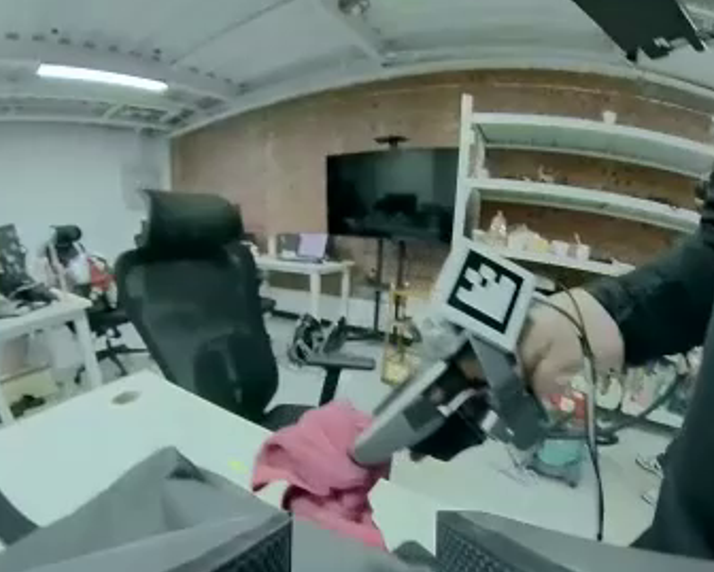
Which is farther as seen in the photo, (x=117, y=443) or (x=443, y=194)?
(x=443, y=194)

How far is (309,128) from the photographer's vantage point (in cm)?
362.7

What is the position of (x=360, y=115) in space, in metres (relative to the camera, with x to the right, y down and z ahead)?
(0.025, -1.780, 3.307)

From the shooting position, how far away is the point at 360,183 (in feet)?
9.57

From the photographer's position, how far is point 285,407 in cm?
110.6

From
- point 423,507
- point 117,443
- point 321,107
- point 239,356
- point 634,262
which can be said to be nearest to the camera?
point 423,507

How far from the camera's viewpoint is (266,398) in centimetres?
102.8

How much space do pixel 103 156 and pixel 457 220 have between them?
4974 mm

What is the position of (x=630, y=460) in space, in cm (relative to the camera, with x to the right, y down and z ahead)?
(168.7, 97.3, 139.3)

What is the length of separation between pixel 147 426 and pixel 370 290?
2941mm

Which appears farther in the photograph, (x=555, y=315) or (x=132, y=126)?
(x=132, y=126)

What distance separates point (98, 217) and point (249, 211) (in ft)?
7.64

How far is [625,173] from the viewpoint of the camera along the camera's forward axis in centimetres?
214.1

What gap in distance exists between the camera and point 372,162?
9.273ft

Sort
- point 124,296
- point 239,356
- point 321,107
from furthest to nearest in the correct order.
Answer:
1. point 321,107
2. point 239,356
3. point 124,296

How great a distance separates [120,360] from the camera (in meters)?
2.42

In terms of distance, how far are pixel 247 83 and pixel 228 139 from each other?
0.77 metres

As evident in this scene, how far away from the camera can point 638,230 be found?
211.5cm

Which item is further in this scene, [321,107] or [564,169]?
[321,107]

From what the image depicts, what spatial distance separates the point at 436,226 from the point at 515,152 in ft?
3.15

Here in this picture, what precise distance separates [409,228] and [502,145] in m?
1.08

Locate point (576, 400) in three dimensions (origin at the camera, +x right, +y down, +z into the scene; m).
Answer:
(1.030, 0.491, 1.245)

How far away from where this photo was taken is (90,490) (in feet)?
0.95
